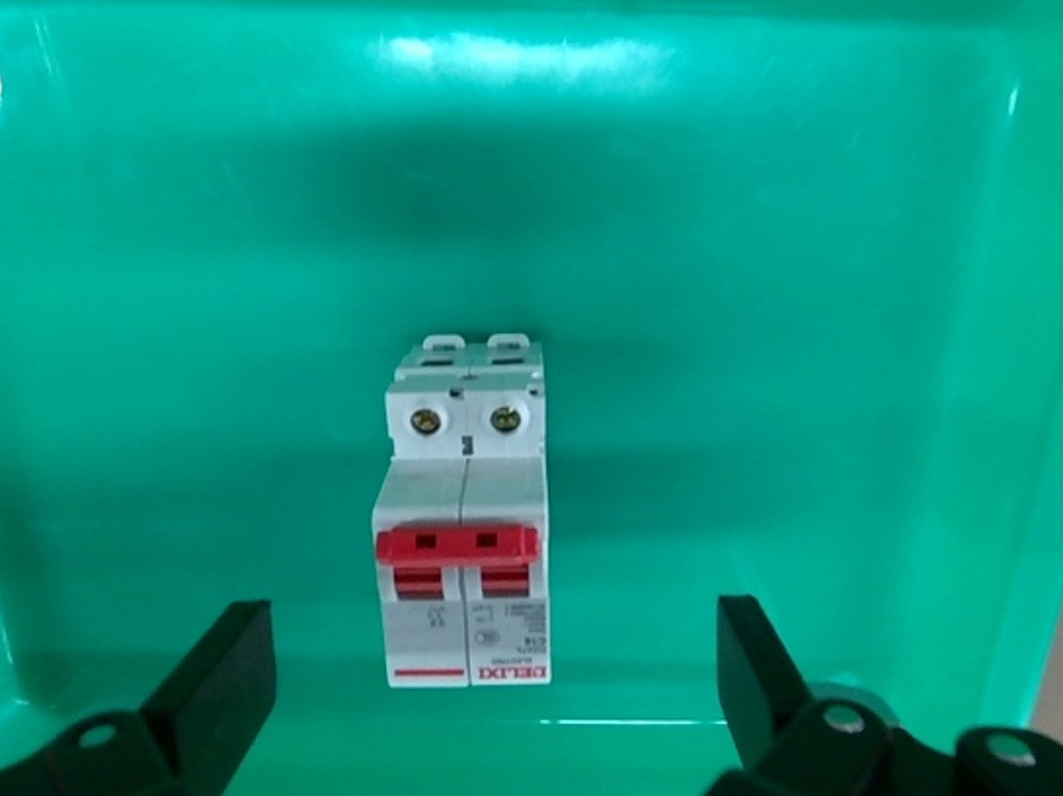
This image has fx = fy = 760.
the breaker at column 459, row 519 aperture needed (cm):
3
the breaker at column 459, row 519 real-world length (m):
0.09
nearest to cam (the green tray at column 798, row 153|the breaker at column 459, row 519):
breaker
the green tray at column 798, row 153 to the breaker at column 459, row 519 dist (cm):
12
